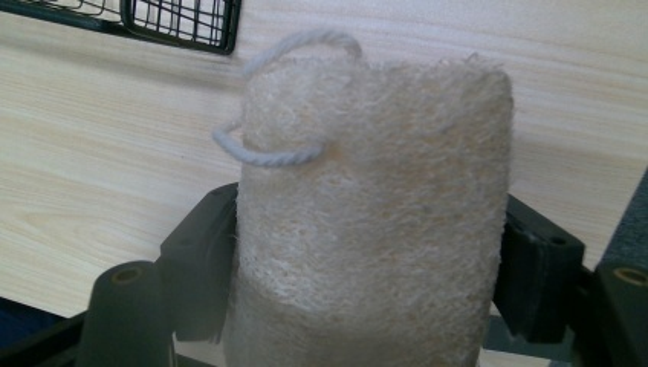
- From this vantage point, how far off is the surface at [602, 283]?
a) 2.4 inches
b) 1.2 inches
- a)
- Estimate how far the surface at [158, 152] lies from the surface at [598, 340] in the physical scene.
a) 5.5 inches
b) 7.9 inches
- b)
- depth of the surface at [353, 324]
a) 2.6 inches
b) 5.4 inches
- a)
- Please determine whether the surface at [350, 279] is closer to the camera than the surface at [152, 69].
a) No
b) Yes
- b)
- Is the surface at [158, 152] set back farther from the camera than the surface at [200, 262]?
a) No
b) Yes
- b)
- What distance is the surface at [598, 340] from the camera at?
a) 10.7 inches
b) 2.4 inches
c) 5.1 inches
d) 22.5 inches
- b)
